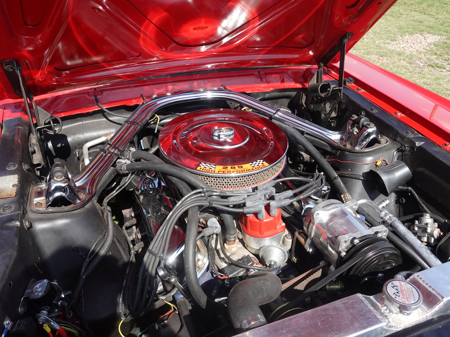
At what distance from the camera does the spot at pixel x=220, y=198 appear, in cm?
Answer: 109.4 centimetres
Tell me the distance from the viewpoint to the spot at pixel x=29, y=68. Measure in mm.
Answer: 1313 millimetres
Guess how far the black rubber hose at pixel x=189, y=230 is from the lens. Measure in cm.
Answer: 101.8 centimetres
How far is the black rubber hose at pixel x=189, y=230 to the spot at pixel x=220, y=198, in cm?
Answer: 12.7 centimetres
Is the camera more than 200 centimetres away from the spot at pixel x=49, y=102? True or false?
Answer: False
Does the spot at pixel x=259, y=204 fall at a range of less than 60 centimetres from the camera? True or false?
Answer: False
